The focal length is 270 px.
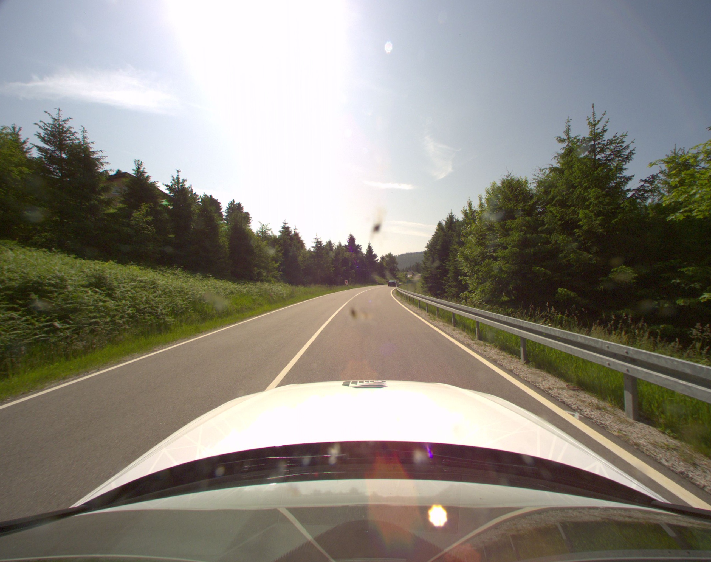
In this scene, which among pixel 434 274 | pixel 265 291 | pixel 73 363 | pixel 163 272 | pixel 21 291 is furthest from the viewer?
pixel 434 274

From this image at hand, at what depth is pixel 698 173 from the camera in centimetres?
542

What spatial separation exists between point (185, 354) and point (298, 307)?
32.6 feet

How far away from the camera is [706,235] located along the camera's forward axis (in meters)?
9.56

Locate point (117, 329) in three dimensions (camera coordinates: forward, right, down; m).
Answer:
(8.04, -7.35, 1.50)

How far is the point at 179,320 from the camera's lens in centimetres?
1061

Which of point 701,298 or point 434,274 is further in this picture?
point 434,274

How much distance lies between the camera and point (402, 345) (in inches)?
243

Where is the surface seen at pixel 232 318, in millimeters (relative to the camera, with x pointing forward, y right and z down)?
(11752, -5660, 1713)

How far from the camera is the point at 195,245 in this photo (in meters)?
19.6

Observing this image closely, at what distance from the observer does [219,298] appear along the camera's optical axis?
14334mm

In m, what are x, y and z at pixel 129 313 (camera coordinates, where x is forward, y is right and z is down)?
(9.03, -7.84, 1.13)

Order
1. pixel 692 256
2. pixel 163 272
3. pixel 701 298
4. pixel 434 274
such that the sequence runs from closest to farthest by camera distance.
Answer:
pixel 701 298
pixel 692 256
pixel 163 272
pixel 434 274

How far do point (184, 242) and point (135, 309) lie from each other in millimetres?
12275

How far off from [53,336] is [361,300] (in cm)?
1539

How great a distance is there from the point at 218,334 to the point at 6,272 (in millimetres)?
5347

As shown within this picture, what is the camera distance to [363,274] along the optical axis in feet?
253

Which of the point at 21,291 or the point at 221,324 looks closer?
the point at 21,291

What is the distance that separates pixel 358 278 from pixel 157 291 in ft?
205

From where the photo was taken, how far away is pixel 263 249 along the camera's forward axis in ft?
98.9

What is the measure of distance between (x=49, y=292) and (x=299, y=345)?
7103 millimetres

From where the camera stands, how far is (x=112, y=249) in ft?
53.3

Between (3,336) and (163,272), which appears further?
(163,272)
